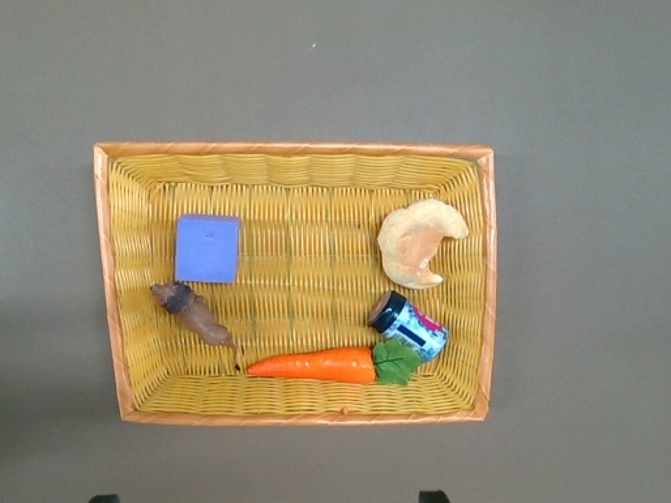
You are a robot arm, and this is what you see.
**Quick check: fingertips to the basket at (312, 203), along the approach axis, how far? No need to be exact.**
0.40 m forward.

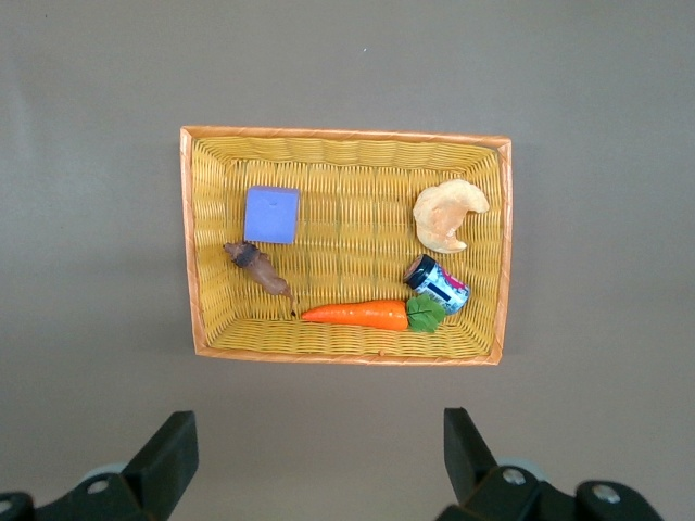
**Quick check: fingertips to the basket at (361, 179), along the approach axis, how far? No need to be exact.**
0.40 m forward.

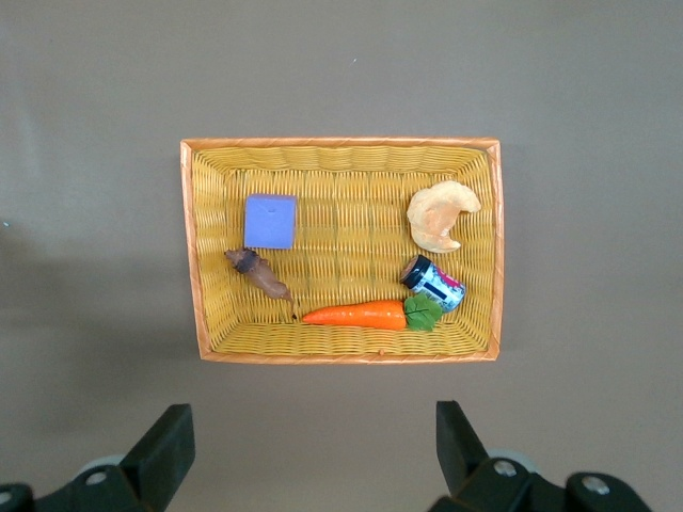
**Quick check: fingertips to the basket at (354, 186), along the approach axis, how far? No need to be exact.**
0.41 m forward.

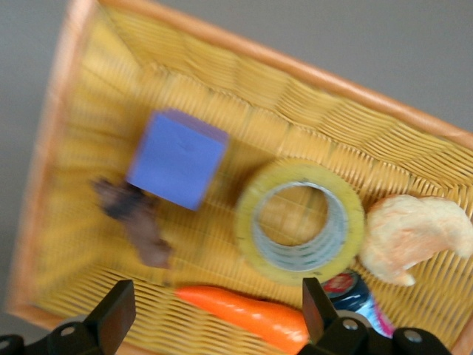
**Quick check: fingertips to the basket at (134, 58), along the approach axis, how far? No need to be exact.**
0.11 m forward.

